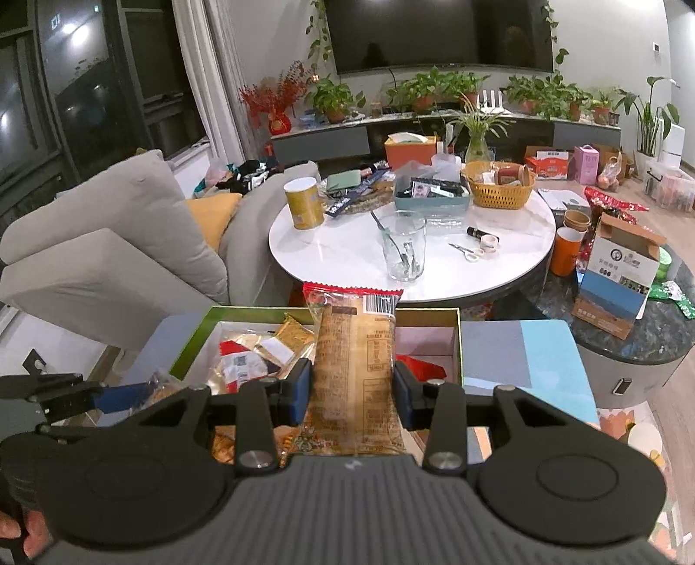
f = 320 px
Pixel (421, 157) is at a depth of 1.00 meters.
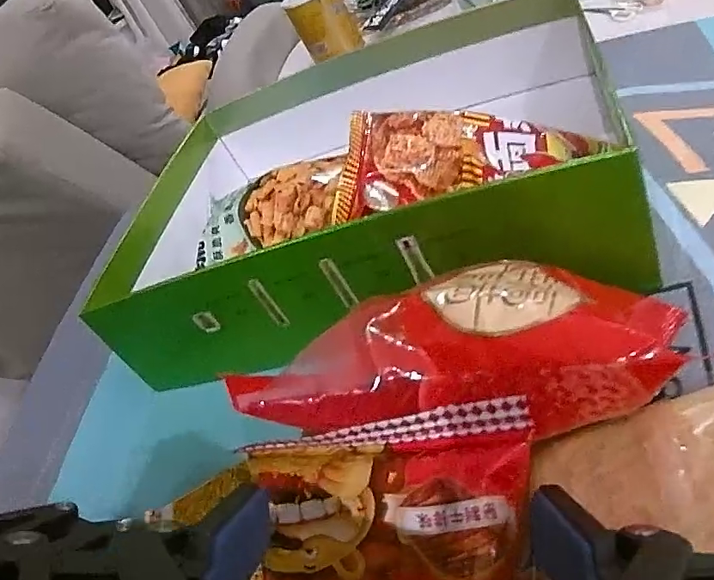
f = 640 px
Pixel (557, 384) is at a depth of 0.15 meters.
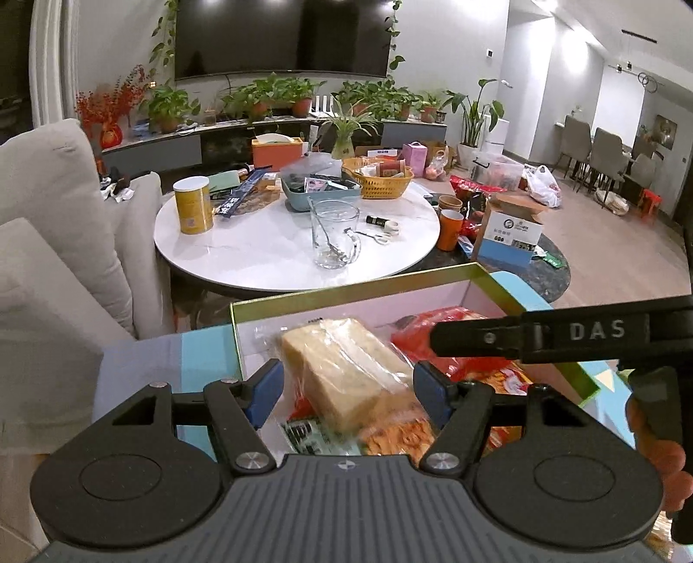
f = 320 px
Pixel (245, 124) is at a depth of 1.88 meters.
